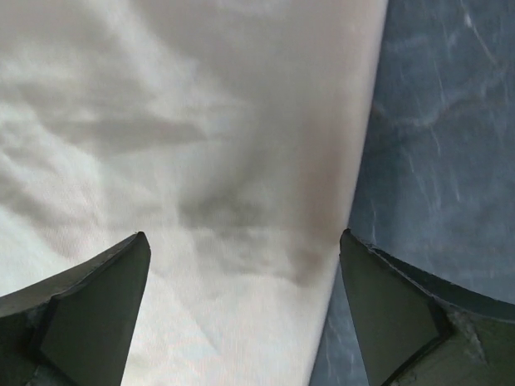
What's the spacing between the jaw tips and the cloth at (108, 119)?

8.6 cm

